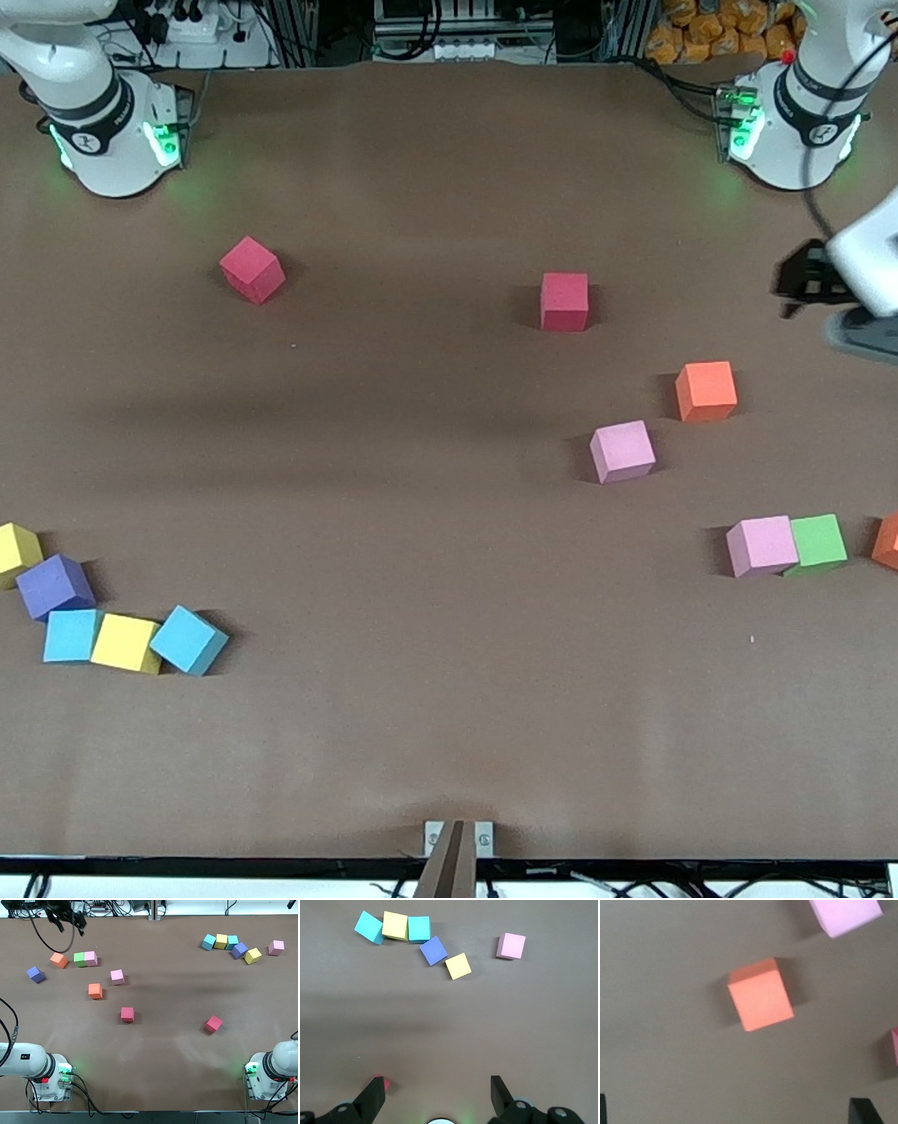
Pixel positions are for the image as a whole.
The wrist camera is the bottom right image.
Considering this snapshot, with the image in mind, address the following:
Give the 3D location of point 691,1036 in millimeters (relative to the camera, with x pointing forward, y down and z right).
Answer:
(566, 32, -78)

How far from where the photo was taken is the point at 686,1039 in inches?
22.37

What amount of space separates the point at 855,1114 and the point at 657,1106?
501mm

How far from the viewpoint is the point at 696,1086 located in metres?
0.596

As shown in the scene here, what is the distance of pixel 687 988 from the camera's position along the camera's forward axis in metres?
0.540

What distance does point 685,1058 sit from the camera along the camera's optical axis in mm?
579

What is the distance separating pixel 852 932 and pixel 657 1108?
36.7cm

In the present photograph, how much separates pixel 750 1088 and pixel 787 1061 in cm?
6.5

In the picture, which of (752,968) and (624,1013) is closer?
(752,968)

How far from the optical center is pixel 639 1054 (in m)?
0.576

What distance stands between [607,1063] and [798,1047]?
264mm

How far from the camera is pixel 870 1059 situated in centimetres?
58.4

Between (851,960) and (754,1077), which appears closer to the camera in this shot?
(851,960)

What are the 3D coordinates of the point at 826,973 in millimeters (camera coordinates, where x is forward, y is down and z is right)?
(535, -51, 101)

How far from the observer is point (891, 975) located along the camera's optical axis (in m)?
0.537

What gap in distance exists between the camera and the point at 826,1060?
583 mm

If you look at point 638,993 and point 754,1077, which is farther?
point 754,1077
